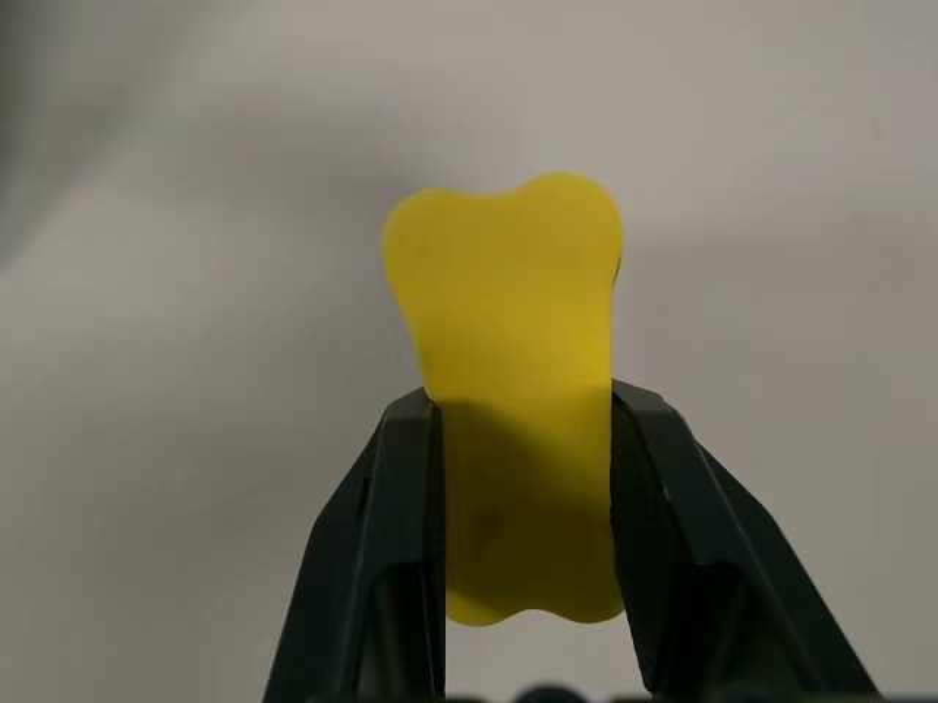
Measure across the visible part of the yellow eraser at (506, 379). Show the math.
Actual span ≈ 6.4 cm
Edges: (502, 194), (513, 612)
Apparent span = sqrt((513 - 502)^2 + (612 - 194)^2) = 418 px
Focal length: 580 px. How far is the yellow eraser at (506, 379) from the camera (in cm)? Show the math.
Distance from the camera = focal length * actual span / apparent span = 580 * 6.4 / 418 = 8.9 cm
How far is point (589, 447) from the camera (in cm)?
8.6
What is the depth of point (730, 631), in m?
0.063
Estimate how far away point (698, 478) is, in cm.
6.8
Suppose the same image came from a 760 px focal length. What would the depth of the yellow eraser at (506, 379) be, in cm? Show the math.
Distance from the camera = focal length * actual span / apparent span = 760 * 6.4 / 418 = 11.6 cm
